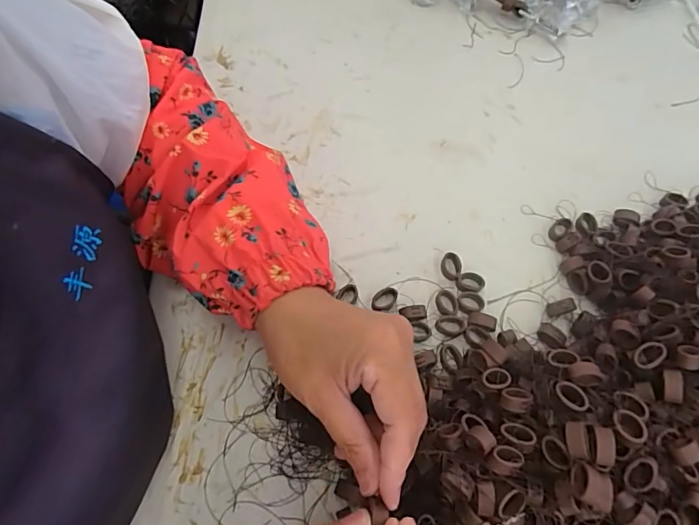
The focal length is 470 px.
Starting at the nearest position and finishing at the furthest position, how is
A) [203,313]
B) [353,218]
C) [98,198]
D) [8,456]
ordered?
[8,456], [98,198], [203,313], [353,218]

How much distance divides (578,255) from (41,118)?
0.363 metres

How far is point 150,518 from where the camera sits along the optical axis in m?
0.300

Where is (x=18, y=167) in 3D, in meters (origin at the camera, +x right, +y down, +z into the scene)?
(-0.145, -0.041, 0.208)

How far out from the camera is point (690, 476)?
10.84 inches

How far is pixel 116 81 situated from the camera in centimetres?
27.8

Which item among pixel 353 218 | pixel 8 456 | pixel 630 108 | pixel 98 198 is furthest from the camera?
pixel 630 108

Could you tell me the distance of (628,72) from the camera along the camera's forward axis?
456 mm

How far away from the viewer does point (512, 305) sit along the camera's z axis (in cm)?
36.3

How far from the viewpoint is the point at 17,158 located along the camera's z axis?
0.676 ft

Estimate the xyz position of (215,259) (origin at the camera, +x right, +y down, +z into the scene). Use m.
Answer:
(-0.080, -0.002, 0.283)

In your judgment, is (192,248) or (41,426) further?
(192,248)

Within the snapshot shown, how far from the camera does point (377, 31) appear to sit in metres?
0.465

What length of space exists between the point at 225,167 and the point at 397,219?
5.97 inches

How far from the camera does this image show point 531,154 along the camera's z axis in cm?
41.9

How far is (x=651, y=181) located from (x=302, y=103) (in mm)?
319

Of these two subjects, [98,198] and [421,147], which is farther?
[421,147]

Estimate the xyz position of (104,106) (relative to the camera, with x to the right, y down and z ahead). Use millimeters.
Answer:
(-137, -87, 264)

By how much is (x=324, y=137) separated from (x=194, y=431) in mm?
260

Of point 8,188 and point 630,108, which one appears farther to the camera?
point 630,108

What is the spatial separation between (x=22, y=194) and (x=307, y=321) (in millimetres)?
145

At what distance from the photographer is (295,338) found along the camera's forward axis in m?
0.257

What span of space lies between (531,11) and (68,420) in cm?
52.0
